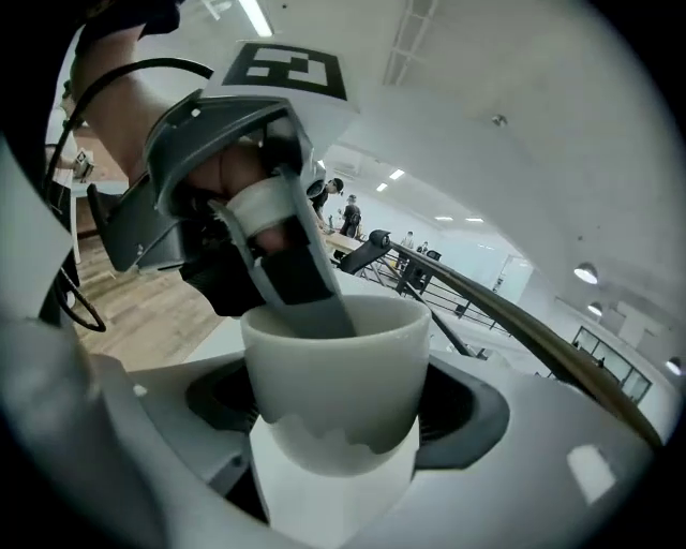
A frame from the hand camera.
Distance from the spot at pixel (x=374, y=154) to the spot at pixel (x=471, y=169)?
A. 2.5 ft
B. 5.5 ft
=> B
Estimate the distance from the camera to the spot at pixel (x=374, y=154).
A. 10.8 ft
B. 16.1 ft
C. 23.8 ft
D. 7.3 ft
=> D
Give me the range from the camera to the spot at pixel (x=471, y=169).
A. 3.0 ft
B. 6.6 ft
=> B
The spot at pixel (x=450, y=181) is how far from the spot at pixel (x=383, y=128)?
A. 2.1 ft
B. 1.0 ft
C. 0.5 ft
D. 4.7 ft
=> D
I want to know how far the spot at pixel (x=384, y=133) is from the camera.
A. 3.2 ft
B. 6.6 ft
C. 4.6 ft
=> B
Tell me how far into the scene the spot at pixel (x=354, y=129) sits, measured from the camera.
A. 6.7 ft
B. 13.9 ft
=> A
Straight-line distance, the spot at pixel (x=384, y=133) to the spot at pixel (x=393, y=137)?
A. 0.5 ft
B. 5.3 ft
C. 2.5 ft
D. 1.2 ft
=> A
